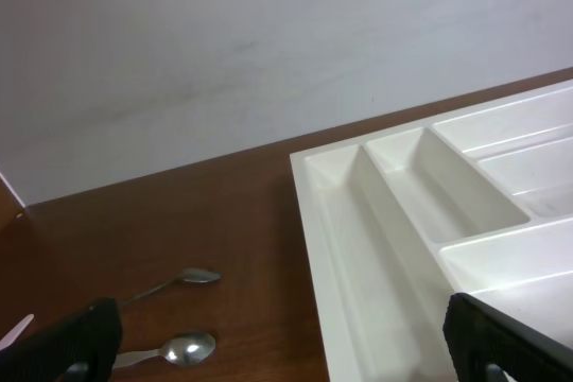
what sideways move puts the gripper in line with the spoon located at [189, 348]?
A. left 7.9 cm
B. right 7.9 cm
A. left 7.9 cm

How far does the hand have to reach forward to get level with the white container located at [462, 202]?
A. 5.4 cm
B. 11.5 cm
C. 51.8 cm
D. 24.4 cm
D. 24.4 cm

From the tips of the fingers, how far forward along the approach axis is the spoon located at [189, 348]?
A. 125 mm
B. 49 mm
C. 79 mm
A. 125 mm

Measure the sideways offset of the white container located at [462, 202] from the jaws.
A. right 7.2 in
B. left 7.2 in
A. right 7.2 in

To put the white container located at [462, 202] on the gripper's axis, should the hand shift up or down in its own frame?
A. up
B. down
B. down

